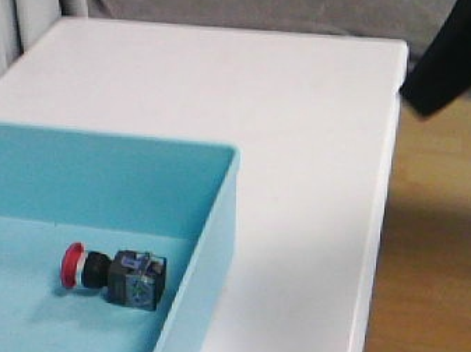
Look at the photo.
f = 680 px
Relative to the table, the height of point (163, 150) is 8.4cm.
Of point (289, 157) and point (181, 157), point (289, 157) is lower.
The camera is 40.8cm above the table.
